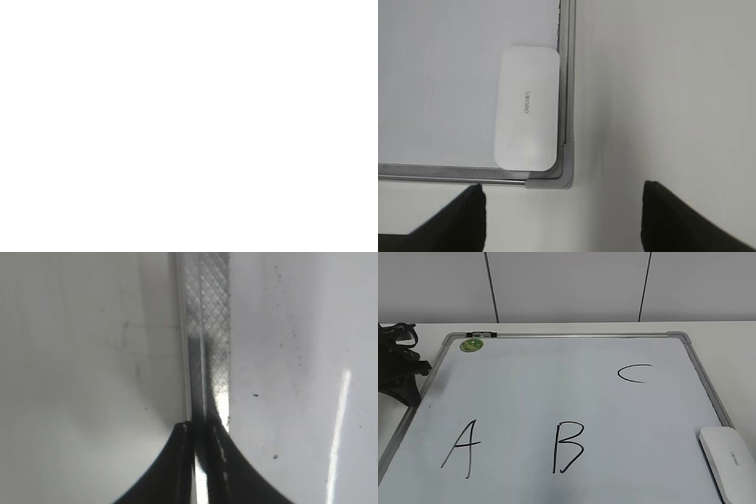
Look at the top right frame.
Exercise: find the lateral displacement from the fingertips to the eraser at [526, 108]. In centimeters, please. Probably 3.3 centimeters left.
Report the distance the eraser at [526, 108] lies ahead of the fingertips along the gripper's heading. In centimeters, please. Around 19.1 centimeters forward.
